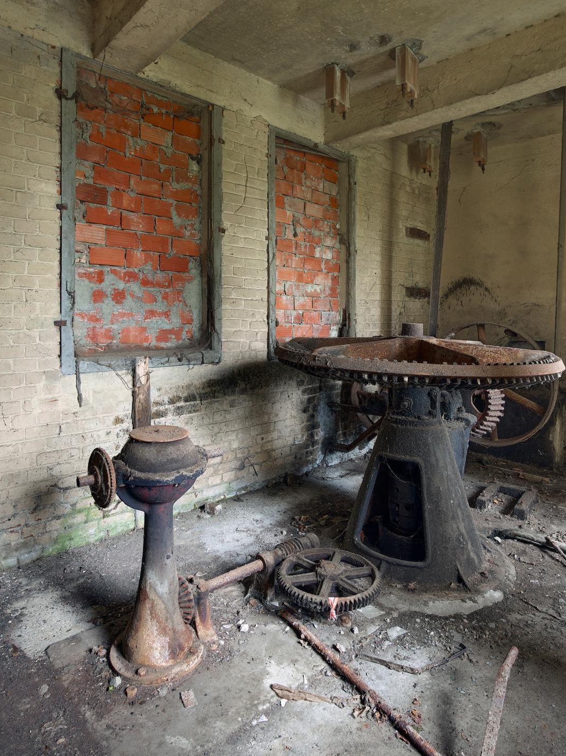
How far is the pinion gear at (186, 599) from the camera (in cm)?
208.4
